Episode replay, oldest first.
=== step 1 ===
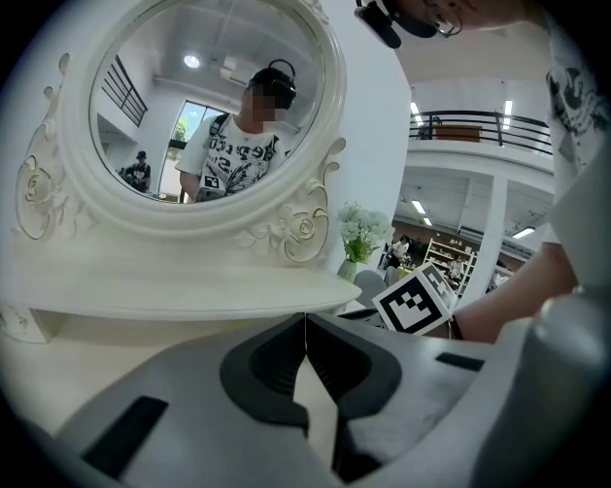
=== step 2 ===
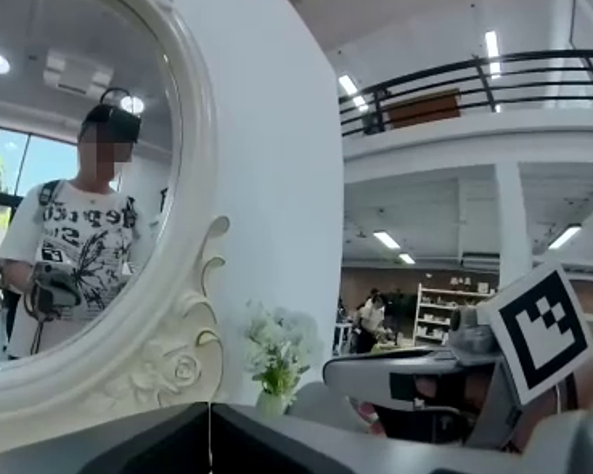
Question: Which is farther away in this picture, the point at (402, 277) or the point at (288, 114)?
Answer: I'd go with the point at (402, 277).

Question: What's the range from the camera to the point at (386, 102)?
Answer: Maybe 3.301 m.

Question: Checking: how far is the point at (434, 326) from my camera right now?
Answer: Its depth is about 5.612 m.

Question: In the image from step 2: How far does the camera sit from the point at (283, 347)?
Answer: The point at (283, 347) sits about 0.328 m away.

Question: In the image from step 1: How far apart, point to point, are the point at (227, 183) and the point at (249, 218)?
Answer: Estimated: 0.073 m.

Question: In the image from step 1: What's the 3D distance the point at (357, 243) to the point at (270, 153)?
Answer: Straight line: 0.279 m.

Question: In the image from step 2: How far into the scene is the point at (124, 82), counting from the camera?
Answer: The point at (124, 82) sits about 0.280 m away.

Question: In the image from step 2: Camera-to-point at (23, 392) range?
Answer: Depth: 0.103 m.

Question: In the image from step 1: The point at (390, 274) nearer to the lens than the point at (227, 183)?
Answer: nope

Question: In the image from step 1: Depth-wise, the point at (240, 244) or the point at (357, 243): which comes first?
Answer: Should be the point at (240, 244).

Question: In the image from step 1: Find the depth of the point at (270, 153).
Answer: Around 0.250 m.

